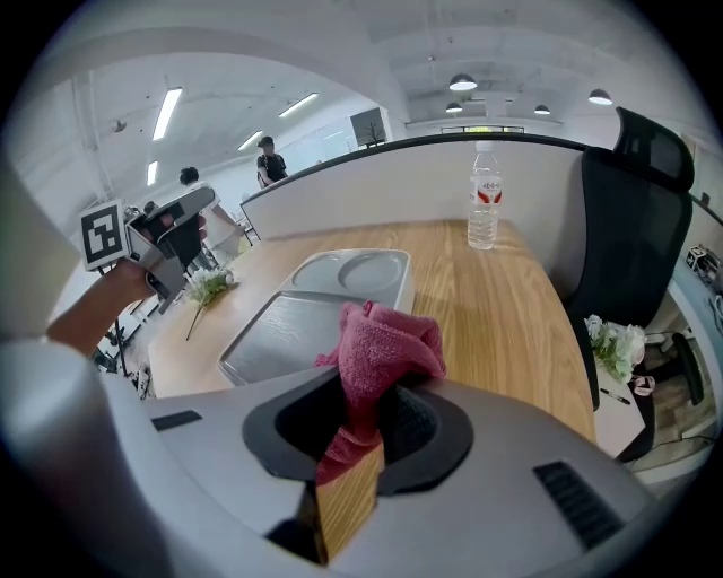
In this image, which is closer: the surface at (430, 397) or the surface at (257, 279)?
Answer:
The surface at (430, 397).
Order the surface at (353, 340) and the surface at (374, 270) by distance to the camera: which is closest?
Answer:
The surface at (353, 340).
Tell me if the surface at (241, 301) is nearer to the camera than 9 in.
Answer:
Nope.
I want to know how far the surface at (503, 311) is from the camera.
Answer:
Approximately 9 in.
